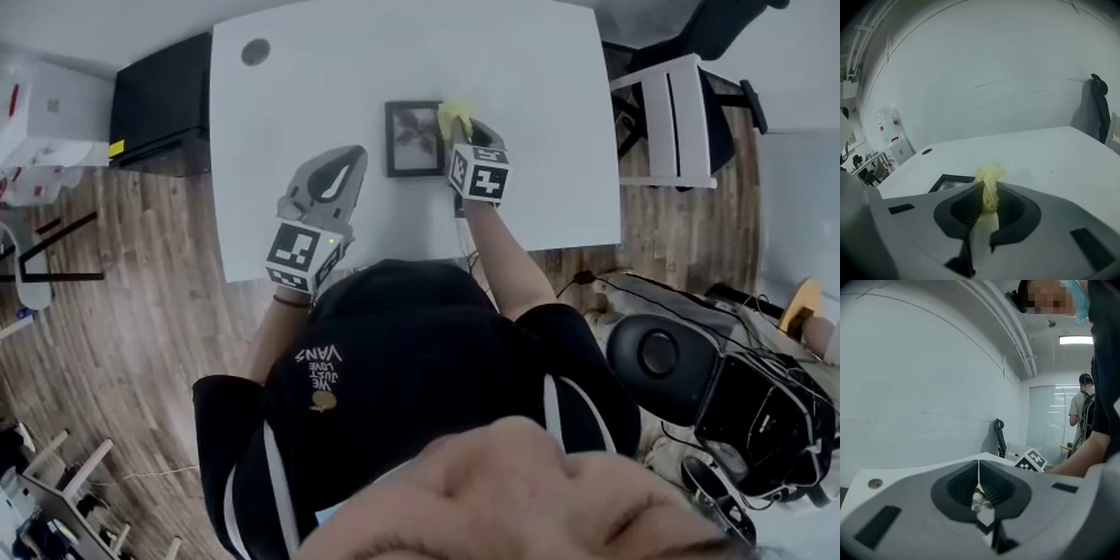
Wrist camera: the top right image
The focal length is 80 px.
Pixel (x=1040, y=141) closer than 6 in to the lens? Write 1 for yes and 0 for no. 0
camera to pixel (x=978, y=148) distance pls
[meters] Around 0.327 m
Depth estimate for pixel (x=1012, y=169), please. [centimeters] Around 17.9 cm
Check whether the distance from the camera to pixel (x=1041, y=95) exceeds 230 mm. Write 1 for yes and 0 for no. 1
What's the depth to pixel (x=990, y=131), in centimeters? Around 68.4 cm
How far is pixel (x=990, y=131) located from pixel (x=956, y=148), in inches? Around 14.9 in
